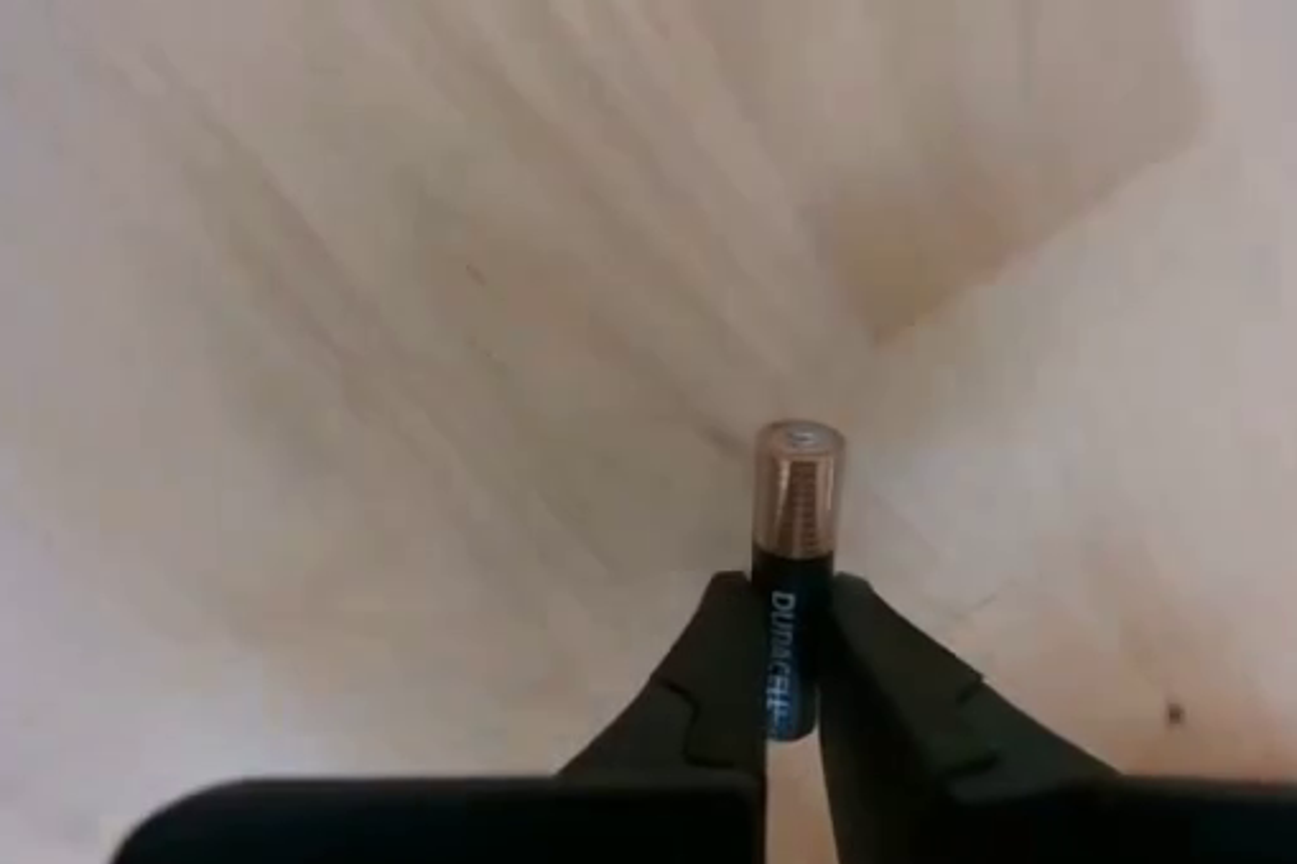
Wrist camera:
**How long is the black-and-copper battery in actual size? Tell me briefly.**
About 37 millimeters, I think.

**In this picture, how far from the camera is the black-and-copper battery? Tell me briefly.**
Its depth is about 95 millimeters.

